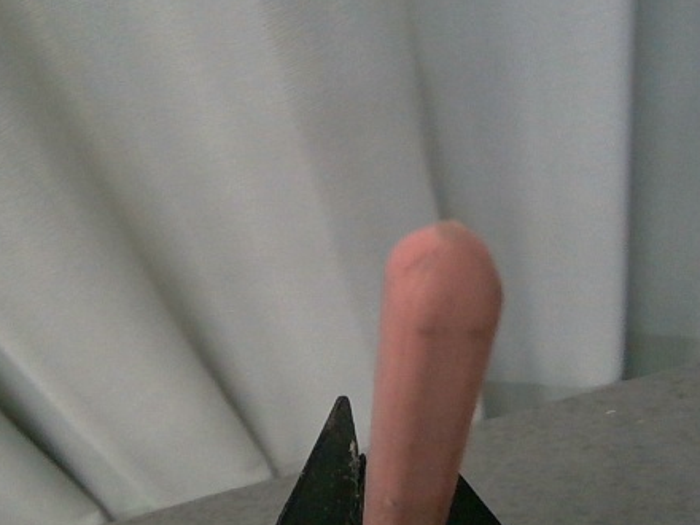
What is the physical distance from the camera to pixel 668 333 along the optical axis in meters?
0.523

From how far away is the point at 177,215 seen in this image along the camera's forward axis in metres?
0.353

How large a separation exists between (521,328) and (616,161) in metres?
0.154

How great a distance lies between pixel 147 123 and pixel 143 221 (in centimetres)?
6.3

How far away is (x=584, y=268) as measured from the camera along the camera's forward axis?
16.15 inches

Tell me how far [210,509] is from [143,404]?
13.1 centimetres

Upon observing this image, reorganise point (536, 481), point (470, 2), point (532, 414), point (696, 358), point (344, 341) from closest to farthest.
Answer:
point (470, 2), point (344, 341), point (536, 481), point (532, 414), point (696, 358)

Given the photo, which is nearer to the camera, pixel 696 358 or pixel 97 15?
pixel 97 15

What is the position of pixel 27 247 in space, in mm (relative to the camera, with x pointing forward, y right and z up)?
(300, -159, 8)

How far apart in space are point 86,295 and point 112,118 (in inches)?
3.71

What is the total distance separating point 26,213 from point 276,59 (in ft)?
0.463

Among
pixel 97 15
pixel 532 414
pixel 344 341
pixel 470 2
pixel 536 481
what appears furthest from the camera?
pixel 532 414

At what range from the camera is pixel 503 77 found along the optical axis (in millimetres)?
335

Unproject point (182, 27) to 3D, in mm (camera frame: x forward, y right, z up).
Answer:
(270, -73, 102)

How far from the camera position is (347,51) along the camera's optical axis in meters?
0.280

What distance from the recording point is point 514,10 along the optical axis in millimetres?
308

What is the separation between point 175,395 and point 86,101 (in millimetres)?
192

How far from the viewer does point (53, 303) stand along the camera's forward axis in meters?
0.323

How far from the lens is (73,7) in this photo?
0.273 meters

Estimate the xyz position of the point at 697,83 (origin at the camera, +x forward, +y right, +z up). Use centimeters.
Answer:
(38.4, 20.1, 10.4)

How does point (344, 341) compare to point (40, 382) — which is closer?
point (40, 382)

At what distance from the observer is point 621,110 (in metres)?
0.334

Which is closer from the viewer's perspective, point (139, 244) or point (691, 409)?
point (139, 244)
